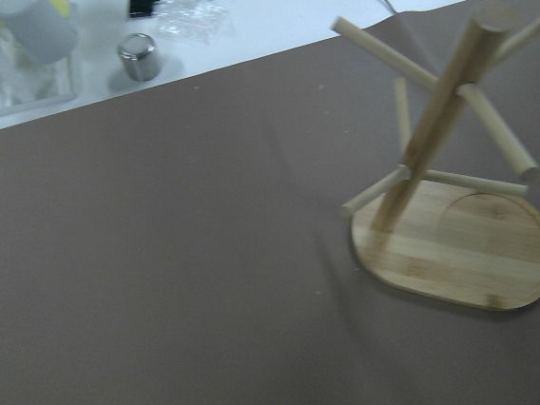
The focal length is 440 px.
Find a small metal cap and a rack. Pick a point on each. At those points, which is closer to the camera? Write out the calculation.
Small metal cap: pixel (139, 54), depth ~ 67.3 cm
Rack: pixel (433, 129), depth ~ 31.6 cm
Comparison: 31.6 < 67.3
Closer to the camera: rack
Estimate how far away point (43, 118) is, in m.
0.551
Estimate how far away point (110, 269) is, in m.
0.461
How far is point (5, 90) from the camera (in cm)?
68.3
